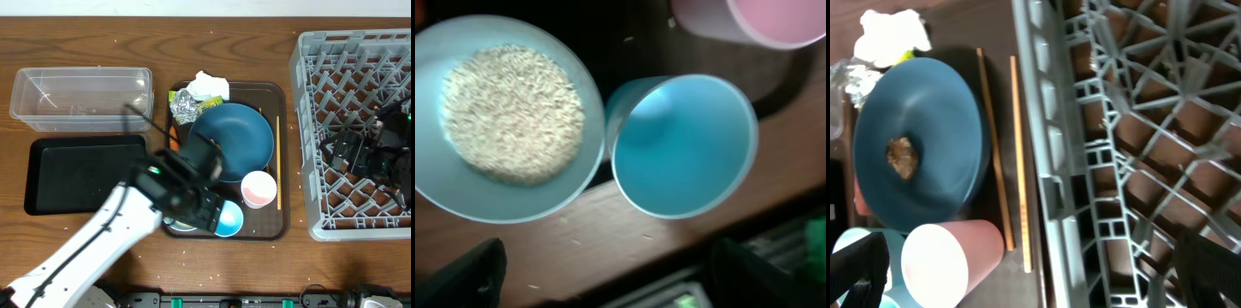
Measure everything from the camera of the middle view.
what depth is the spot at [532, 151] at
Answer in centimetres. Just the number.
19.4
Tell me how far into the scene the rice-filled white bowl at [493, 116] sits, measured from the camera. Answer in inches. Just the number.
7.1
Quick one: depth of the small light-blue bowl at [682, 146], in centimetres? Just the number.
19.9
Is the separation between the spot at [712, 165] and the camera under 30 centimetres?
Yes.
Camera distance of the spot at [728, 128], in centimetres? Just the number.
16.3
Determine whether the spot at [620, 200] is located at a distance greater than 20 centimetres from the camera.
Yes.
